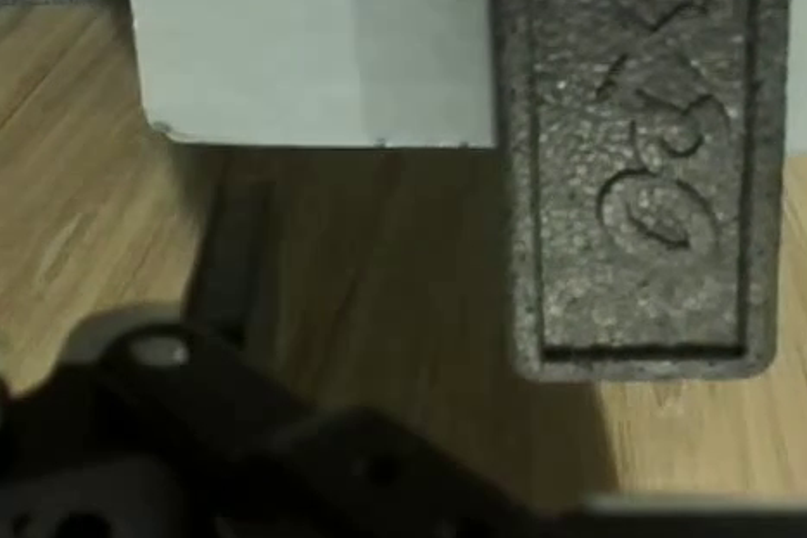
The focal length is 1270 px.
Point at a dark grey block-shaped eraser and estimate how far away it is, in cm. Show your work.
Location: (643, 19)
Endpoints: (489, 27), (788, 24)
Size in pixels = √((788 − 489)² + (27 − 24)²) = 299 px
True size ≈ 5.0 cm
Distance from the camera = focal length × true size ÷ size in pixels = 1270 × 5.0 ÷ 299 = 21.2 cm
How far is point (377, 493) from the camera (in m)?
0.088
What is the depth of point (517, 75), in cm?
22.2
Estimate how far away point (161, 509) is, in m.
0.113
